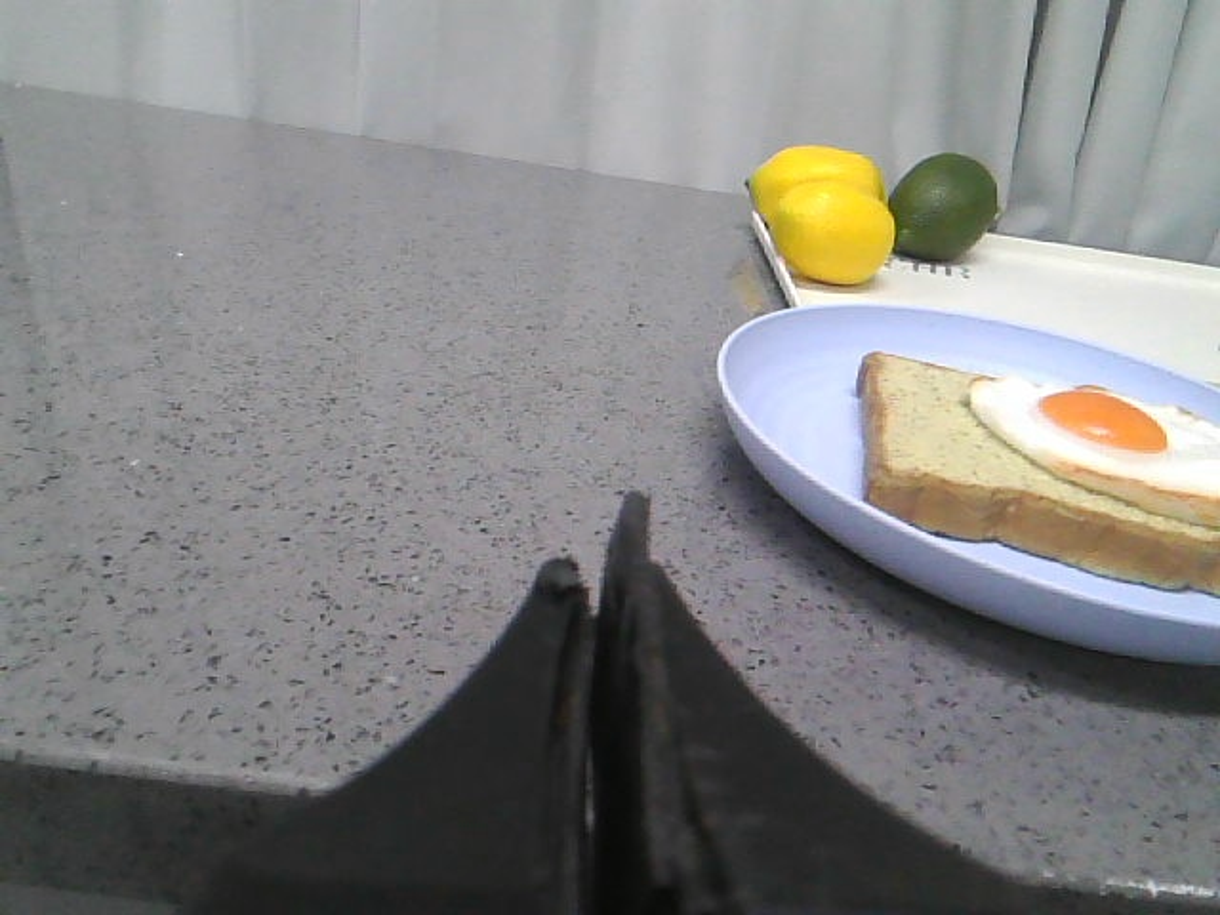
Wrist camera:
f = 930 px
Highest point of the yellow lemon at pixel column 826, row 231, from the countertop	2.1 inches
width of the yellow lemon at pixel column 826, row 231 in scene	2.6 inches
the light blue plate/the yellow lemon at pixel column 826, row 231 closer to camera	the light blue plate
